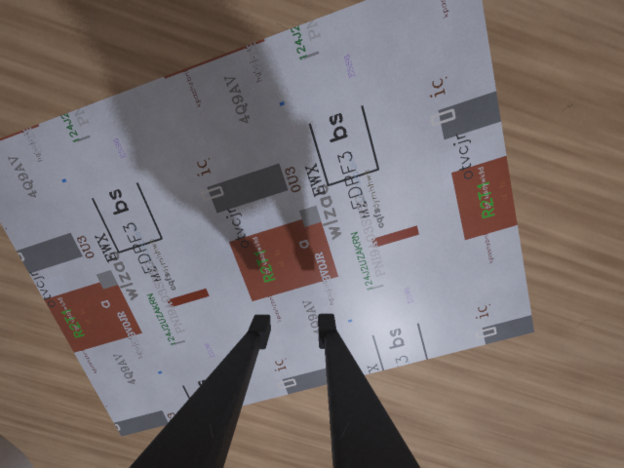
> Can you tell how far point (565, 132) is from the camera? Answer in meters. Leave out the unit.
0.139
> Can you tell how far point (473, 12) is from the camera? Answer in meters. Leave out the unit.
0.129
> Can you tell how far point (26, 108) is from the camera? Answer in meters. Leave out the unit.
0.143
> Can you tell how far point (13, 96) is from the camera? Answer in meters. Leave out the unit.
0.142
> Can you tell how far point (493, 217) is from the camera? Answer in meters. Leave out the unit.
0.150
> Can you tell how far point (355, 252) is from the camera? Answer in meters. Leave out the unit.
0.156
> What is the distance between the camera and point (150, 185)? Answer in meters. Leave out the unit.
0.150
